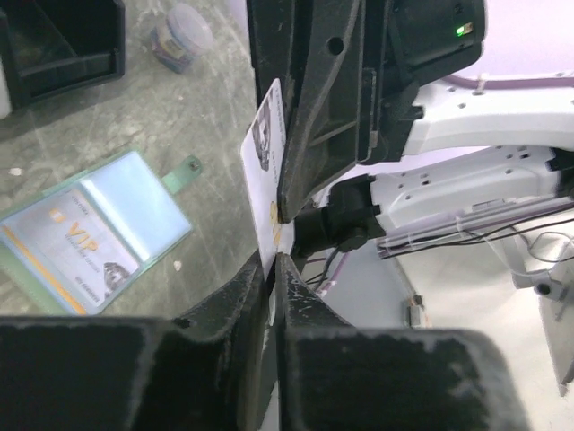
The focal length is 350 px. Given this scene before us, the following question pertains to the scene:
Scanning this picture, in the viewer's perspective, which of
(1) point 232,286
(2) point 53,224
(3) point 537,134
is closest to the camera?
(1) point 232,286

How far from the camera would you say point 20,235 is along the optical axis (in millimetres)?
258

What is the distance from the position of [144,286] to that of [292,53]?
255 mm

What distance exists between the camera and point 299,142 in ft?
0.485

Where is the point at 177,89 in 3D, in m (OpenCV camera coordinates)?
(-0.138, -0.162, 0.443)

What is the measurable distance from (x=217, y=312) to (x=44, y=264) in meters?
0.246

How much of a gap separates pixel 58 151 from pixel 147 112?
0.117 m

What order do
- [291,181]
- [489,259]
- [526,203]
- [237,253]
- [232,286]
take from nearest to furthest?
[232,286] → [291,181] → [237,253] → [526,203] → [489,259]

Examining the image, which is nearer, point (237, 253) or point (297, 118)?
point (297, 118)

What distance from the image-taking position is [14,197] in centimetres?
26.2

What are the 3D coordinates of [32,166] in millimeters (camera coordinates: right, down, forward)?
(-204, -41, 279)

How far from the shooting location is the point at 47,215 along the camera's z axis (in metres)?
0.277

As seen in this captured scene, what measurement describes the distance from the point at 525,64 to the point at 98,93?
2.046 feet

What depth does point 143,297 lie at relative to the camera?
321 mm

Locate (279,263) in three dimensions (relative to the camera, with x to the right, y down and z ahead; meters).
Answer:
(-0.003, 0.018, 0.137)

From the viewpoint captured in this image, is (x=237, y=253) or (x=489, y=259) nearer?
(x=237, y=253)

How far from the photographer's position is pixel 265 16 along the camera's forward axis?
162mm

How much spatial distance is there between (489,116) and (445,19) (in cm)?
11.1

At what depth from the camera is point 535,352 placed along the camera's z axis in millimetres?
1082

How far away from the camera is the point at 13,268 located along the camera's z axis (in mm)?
249

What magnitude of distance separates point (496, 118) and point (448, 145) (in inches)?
1.69

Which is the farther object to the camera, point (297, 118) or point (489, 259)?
point (489, 259)

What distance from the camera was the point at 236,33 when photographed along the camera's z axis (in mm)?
607
